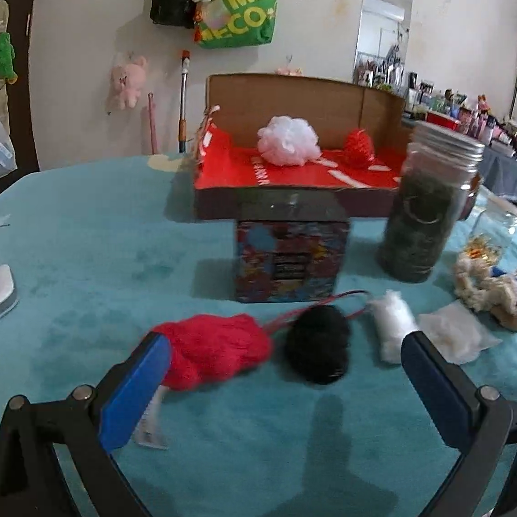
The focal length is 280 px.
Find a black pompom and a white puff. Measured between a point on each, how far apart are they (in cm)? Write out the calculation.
Black pompom: pixel (317, 343), depth ≈ 14.1 cm
White puff: pixel (288, 139), depth ≈ 37.4 cm
Gap across the image ≈ 20.9 cm
Depth gap = 37.4 - 14.1 = 23.3 cm
Total distance = √(gap across the image² + depth gap²) = √(20.9² + 23.3²) = 31.3 cm
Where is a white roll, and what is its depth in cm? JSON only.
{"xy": [391, 324], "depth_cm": 16.3}
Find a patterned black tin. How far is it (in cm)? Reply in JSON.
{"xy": [290, 247], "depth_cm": 16.7}
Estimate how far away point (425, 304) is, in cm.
20.3
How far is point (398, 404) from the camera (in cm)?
13.3
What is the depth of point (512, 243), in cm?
30.8
